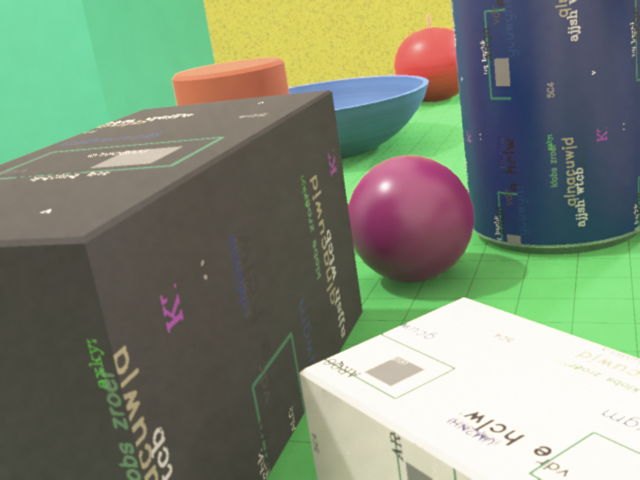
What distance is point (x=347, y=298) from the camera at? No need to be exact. 23cm.
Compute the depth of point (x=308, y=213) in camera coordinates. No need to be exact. 20cm.
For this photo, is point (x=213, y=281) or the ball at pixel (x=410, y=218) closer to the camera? Point (x=213, y=281).
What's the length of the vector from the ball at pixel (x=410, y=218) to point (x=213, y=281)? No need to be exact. 11cm.
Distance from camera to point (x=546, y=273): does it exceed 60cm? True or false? False.
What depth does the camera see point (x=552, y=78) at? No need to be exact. 25cm.
